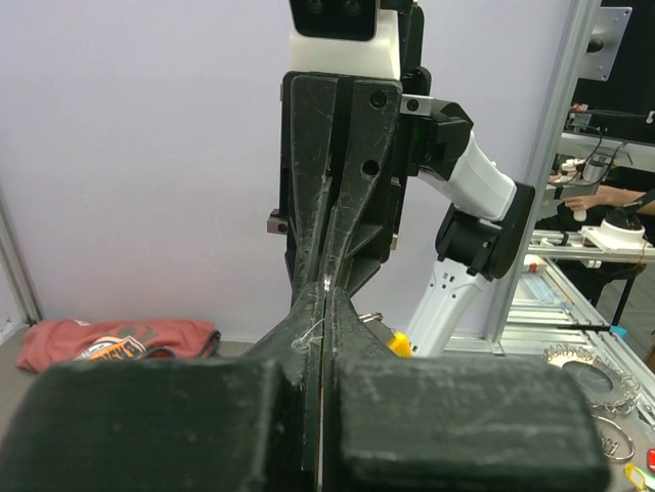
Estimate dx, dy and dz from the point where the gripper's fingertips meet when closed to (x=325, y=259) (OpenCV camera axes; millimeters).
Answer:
(1, -12, 26)

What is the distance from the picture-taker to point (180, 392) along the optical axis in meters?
0.034

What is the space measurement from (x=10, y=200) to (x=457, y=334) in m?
0.945

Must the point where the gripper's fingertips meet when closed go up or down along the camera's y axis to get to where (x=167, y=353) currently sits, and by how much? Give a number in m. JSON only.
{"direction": "down", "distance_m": 0.169}

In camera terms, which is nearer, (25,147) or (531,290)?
(25,147)

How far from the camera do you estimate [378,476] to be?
0.098 ft

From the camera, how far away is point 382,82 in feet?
0.603

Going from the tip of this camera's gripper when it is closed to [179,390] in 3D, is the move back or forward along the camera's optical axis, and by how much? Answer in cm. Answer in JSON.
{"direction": "back", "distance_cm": 11.6}

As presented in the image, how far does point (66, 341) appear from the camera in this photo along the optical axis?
761 mm

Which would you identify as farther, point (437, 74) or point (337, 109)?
point (437, 74)

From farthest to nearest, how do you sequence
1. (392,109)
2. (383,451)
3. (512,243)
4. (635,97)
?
(635,97) > (512,243) > (392,109) > (383,451)

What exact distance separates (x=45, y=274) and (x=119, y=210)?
0.247 metres

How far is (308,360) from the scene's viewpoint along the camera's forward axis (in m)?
0.080

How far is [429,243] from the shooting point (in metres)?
0.789

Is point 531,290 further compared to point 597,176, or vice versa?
point 531,290

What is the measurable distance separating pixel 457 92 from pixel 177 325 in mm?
691

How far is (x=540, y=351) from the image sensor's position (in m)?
0.836

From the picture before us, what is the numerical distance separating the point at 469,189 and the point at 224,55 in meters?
0.464

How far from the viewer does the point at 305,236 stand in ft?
0.594

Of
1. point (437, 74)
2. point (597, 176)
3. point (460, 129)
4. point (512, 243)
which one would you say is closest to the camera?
point (460, 129)

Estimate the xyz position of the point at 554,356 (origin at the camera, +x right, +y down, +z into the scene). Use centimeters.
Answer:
(46.4, 22.2, 81.4)

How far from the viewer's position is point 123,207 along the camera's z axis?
2.530 ft

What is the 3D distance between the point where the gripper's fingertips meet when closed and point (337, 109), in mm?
94

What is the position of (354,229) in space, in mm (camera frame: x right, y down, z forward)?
(12, -8, 182)

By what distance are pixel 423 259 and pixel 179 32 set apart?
0.590 meters

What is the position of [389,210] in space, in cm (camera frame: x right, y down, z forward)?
(3.3, -2.0, 21.8)

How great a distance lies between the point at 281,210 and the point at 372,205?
0.209ft
